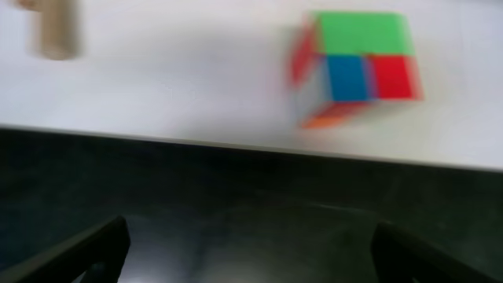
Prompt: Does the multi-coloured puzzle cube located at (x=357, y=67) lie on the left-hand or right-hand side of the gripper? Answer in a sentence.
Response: The multi-coloured puzzle cube located at (x=357, y=67) is positioned to the gripper's right.

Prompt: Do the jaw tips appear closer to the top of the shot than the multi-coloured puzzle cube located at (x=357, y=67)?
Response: No.

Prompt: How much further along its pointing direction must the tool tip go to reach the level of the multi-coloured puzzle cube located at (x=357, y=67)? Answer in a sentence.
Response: Moving straight along its axis, the tool tip reaches the level of the multi-coloured puzzle cube located at (x=357, y=67) after 6.2 cm.

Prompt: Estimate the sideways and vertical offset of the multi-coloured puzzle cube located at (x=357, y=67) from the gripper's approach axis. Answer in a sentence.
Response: In gripper coordinates, pointing the fingers straight at the multi-coloured puzzle cube located at (x=357, y=67) calls for a shift of 5.4 cm to the right and 4.6 cm up.

